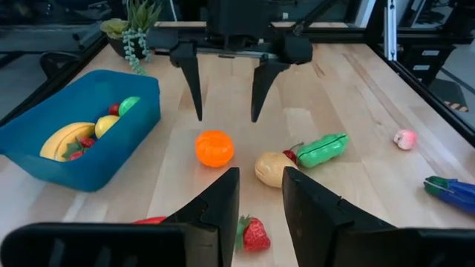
**Seen from the camera, in which direction would pushing the banana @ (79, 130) sideways never bring it nearer to the red strawberry @ (253, 239): left or right? Format: JSON**
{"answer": "left"}

**From the camera's view, does putting your hand on the left side of the banana and pushing move the banana toward the small cherry @ (289, 153)? Format: JSON**
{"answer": "yes"}

**Pushing a blind up over this picture from the bottom, which disappears first: the red strawberry @ (253, 239) or the banana? Format: JSON**
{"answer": "the red strawberry"}

**If the photo is trimmed a little at a time from the top, which of the red strawberry @ (253, 239) or the banana gets cut off first? Format: JSON**
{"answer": "the banana"}

